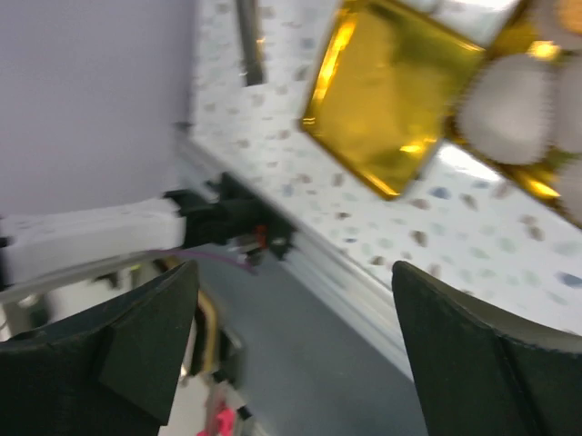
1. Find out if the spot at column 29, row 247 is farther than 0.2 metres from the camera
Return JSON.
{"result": true}
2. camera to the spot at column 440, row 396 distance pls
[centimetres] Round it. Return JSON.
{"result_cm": 10}
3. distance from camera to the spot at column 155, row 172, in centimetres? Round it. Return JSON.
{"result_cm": 78}
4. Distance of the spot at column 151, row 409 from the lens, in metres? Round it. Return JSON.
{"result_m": 0.10}
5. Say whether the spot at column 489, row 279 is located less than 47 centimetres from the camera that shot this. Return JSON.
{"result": true}
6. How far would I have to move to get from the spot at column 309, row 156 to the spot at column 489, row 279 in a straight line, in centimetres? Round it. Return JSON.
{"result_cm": 27}
